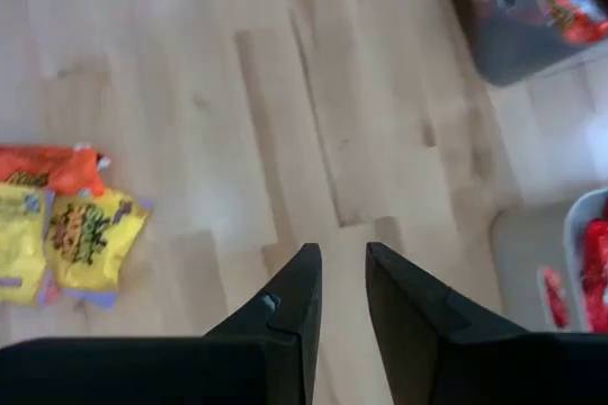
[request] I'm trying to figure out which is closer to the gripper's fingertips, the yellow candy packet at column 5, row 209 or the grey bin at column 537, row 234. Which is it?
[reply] The grey bin
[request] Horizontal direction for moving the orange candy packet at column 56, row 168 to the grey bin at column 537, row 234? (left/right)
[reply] Right
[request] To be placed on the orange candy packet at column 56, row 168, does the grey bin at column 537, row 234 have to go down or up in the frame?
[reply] Up
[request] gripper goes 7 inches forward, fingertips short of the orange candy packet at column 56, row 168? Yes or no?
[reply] No
